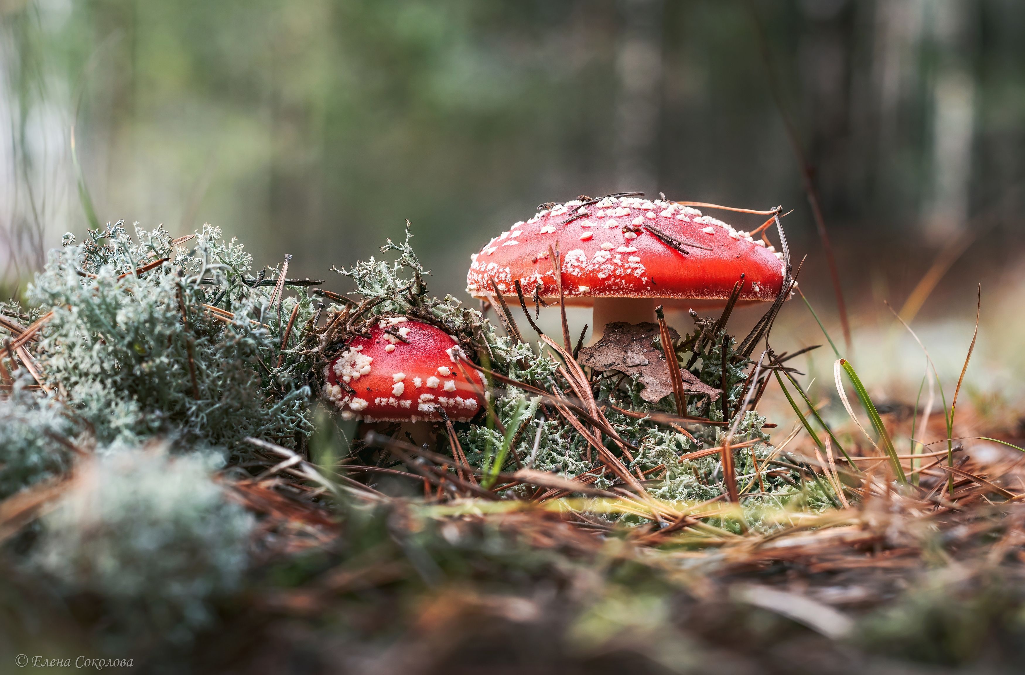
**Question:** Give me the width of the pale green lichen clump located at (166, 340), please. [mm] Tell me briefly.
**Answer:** 87 millimeters

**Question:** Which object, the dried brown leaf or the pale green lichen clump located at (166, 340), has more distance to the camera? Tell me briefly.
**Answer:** Looks like the dried brown leaf.

